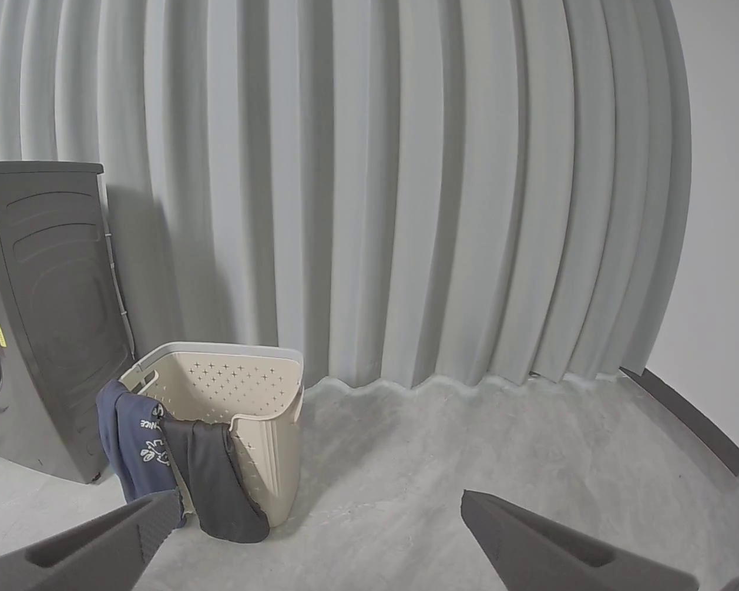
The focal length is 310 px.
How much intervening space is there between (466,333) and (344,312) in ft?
1.52

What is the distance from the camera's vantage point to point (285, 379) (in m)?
0.68

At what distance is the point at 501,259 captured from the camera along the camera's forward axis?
39.86 inches

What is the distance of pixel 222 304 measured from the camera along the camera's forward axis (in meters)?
0.99

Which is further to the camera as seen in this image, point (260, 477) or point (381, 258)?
point (381, 258)

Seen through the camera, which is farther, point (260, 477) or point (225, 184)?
point (225, 184)

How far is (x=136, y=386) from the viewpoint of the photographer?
0.52 metres

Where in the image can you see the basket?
[241,407]

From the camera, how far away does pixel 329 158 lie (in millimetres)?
905

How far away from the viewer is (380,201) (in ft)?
3.06

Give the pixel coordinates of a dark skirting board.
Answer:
(722,443)

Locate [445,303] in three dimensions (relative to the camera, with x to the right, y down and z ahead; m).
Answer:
(0.278, 0.026, 1.122)

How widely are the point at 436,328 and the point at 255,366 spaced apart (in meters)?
0.69

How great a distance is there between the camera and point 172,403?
637 millimetres

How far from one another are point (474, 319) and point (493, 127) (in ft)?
2.12

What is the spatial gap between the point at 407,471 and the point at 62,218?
1.12m

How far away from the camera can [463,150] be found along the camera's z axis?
96.6 cm

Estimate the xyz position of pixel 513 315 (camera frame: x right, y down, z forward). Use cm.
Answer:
(55.7, 6.5, 115.4)

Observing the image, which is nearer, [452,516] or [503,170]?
[452,516]
